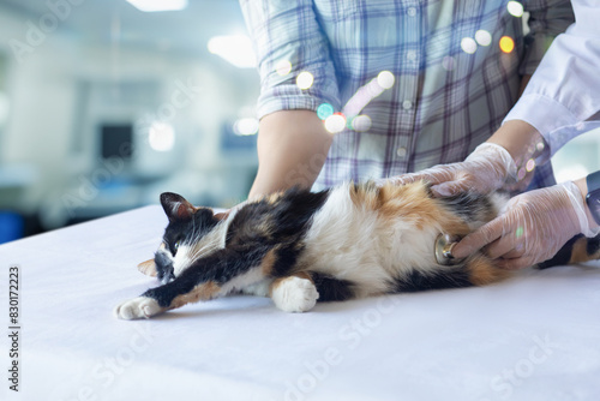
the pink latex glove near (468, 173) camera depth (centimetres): 76.9
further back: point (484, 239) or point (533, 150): point (533, 150)
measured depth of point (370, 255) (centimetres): 66.8
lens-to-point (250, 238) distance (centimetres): 65.3
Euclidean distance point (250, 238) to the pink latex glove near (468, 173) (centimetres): 29.5
